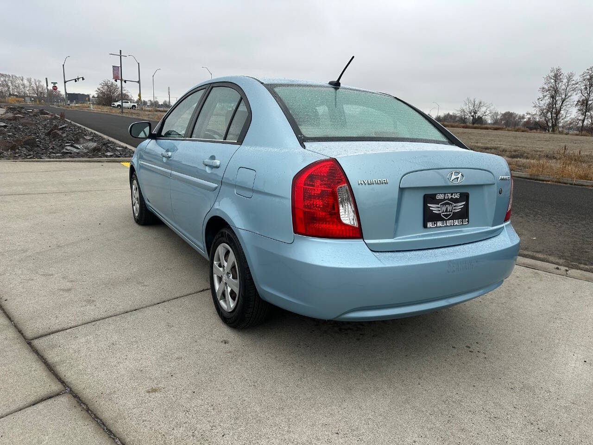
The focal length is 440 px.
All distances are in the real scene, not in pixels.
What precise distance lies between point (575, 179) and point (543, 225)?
18.1 ft

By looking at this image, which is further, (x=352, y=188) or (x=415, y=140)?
(x=415, y=140)

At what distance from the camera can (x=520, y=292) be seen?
12.2 ft

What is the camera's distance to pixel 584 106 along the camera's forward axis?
65500 millimetres

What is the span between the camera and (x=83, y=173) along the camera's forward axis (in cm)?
882

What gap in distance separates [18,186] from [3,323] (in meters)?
5.16

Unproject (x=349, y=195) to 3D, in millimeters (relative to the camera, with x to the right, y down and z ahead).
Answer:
(257, -132, 2148)

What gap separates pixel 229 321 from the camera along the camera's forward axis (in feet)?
9.34

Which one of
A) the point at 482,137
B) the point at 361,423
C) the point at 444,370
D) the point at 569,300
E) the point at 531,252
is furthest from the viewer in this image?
the point at 482,137

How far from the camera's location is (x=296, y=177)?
2.20m

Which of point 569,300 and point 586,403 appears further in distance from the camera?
point 569,300

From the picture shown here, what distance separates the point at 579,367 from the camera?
2.62 m

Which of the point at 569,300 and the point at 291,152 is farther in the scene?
the point at 569,300

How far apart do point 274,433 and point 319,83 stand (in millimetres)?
2428

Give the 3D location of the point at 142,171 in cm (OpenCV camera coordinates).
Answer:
(-167, -55, 477)

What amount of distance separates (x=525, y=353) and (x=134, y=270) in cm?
307

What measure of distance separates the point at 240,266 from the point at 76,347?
1072 millimetres

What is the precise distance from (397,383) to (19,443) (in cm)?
181

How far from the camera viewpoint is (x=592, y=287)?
3.85 m

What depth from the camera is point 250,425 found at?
2.02m

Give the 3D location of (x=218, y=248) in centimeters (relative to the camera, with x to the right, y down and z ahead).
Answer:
(-52, 17, 294)

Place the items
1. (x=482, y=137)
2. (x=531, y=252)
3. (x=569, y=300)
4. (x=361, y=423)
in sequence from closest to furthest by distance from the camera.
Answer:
(x=361, y=423) → (x=569, y=300) → (x=531, y=252) → (x=482, y=137)

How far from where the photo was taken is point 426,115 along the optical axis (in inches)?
137
